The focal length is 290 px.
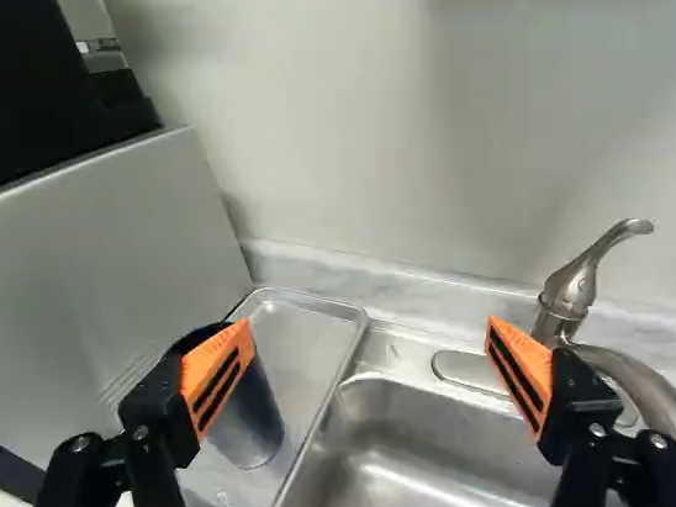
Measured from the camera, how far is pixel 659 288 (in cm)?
34.5

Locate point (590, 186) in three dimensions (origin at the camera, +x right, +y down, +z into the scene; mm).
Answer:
(296, -78, 319)

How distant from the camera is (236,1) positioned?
0.37 metres

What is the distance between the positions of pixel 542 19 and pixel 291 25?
272 millimetres

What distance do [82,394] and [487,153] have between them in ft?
1.76

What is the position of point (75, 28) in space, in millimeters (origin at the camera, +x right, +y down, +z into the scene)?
(-274, -236, 328)

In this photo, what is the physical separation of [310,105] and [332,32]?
8.8 centimetres

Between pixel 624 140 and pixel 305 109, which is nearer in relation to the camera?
pixel 624 140

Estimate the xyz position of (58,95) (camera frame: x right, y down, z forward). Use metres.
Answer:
(-0.276, -0.157, 0.314)

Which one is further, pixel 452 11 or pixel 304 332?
pixel 304 332

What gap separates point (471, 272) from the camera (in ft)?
1.47

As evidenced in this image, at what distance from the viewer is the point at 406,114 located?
36.2 centimetres

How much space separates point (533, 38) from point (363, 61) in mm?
180

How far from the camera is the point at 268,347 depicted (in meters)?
0.51

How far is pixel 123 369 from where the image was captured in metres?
0.38

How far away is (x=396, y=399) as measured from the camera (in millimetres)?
440

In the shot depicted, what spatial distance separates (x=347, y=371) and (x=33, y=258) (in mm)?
375

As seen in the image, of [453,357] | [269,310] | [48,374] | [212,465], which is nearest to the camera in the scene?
[48,374]

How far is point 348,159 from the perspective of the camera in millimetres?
428

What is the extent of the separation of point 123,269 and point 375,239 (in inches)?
13.24

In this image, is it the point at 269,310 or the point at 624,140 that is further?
the point at 269,310

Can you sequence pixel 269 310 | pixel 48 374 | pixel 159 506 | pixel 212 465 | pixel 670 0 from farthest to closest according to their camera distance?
pixel 269 310
pixel 212 465
pixel 48 374
pixel 670 0
pixel 159 506

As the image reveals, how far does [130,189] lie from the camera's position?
35.8cm
